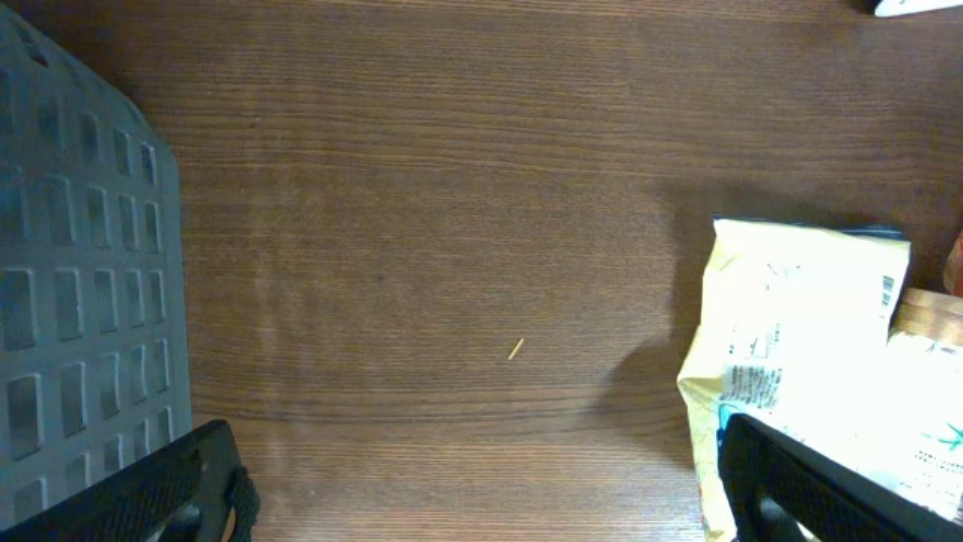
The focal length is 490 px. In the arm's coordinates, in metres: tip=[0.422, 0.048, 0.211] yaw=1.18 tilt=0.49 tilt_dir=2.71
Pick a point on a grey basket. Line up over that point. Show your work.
Grey basket: at (95, 389)
Going straight down, the gripper lands at: (472, 335)
Error right in the picture ≈ -0.159 m
Error up in the picture ≈ -0.014 m
Picture right, in the arm's axes = (cos(yaw), sin(yaw)) = (cos(1.18), sin(1.18)) = (0.381, 0.925)
Picture up, in the arm's axes = (-sin(yaw), cos(yaw)) = (-0.925, 0.381)
Move = error right × picture right + error up × picture up = -0.159 × (0.381, 0.925) + (-0.014) × (-0.925, 0.381) = (-0.048, -0.152) m
Target = tip + move = (0.422, 0.048) + (-0.048, -0.152) = (0.374, -0.104) m
Distance to move = √((-0.048)² + (-0.152)²) = 0.159 m
Lined up before moving (within 0.02 m)? 0.159 ≥ 0.02, so no
